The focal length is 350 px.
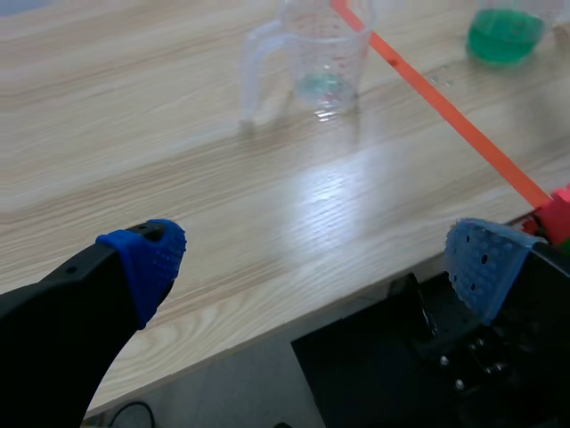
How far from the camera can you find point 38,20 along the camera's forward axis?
1.667 feet

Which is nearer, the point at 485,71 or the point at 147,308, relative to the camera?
the point at 147,308

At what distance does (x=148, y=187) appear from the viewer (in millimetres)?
332

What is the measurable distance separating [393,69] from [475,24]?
0.104 m

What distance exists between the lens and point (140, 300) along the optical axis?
95 millimetres

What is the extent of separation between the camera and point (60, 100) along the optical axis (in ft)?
1.341

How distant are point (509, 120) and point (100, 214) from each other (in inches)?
16.17

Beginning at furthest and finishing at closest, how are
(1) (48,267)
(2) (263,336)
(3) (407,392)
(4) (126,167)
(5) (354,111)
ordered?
(3) (407,392)
(5) (354,111)
(4) (126,167)
(1) (48,267)
(2) (263,336)

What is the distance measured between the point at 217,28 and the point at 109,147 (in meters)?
0.233

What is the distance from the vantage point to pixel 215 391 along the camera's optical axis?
0.863m

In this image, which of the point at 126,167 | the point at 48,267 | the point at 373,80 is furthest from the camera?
the point at 373,80

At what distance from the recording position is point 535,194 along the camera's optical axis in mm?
305

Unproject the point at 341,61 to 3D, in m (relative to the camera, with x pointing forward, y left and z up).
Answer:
(0.319, -0.049, 0.146)

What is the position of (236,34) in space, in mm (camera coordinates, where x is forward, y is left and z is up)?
(462, 68, 247)

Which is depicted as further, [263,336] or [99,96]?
[99,96]

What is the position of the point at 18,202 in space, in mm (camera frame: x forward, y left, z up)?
(331, 258, 17)

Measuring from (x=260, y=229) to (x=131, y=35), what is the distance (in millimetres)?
366

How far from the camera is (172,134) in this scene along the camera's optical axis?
14.52 inches

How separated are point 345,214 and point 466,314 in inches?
10.70

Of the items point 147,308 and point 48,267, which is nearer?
point 147,308

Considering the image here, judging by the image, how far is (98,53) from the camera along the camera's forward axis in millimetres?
455

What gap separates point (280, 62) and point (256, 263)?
10.47 inches

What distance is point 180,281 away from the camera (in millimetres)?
281
